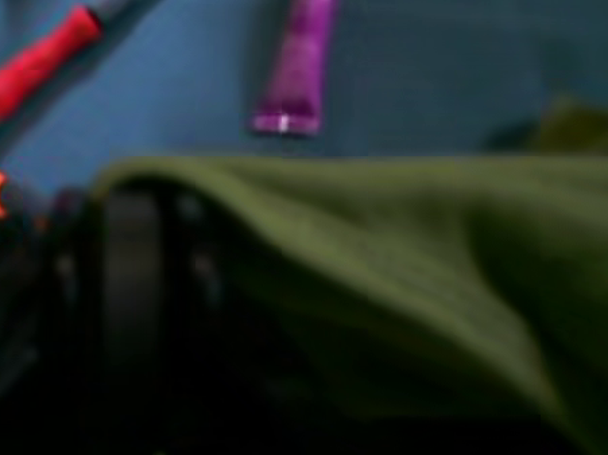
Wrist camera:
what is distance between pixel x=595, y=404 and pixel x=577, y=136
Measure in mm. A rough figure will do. 93mm.
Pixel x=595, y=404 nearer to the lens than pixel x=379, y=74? Yes.
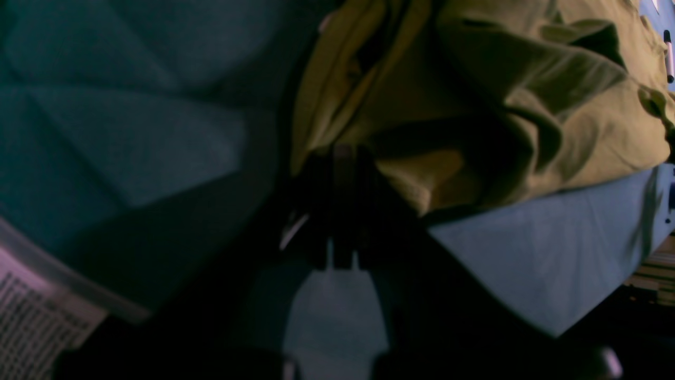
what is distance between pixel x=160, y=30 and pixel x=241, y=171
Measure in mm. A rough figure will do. 49mm.
